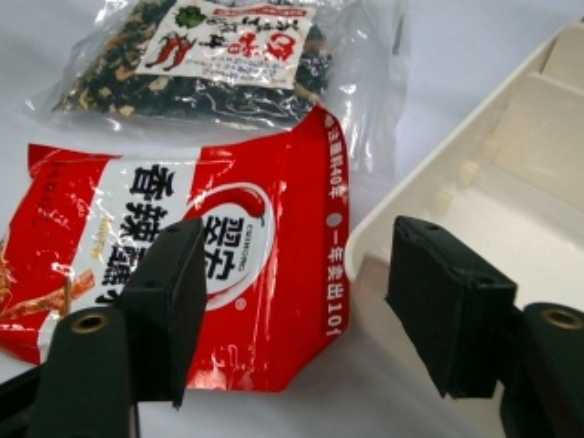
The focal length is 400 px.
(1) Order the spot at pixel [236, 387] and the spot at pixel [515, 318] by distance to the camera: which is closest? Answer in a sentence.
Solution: The spot at pixel [515, 318] is closer.
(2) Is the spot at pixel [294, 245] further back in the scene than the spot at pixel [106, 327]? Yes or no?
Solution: yes
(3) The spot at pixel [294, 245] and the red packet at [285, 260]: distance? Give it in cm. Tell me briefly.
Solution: Somewhere around 0.9 cm.
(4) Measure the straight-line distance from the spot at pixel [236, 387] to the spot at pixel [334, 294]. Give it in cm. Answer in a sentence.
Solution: I'd say 5.7 cm.
